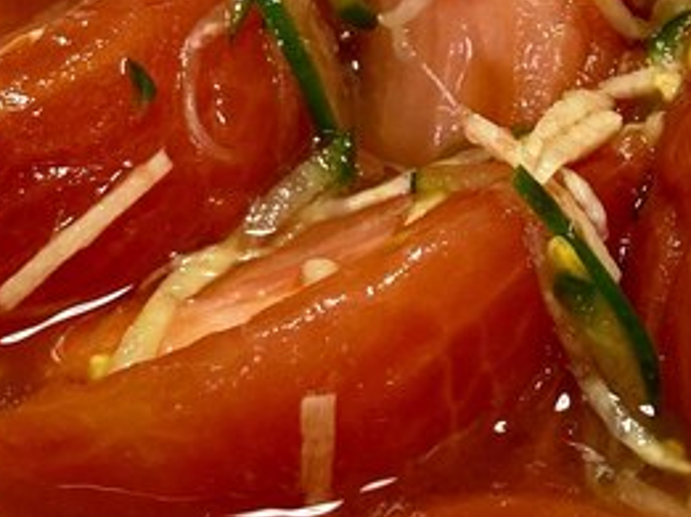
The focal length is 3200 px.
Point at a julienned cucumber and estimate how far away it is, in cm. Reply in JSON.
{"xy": [594, 292], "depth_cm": 31.5}
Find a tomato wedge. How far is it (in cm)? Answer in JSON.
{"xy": [289, 351], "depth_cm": 30.6}
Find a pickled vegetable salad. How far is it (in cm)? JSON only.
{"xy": [665, 163], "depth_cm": 32.3}
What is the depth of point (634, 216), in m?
0.329
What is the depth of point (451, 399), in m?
0.315
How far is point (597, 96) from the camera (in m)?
0.328
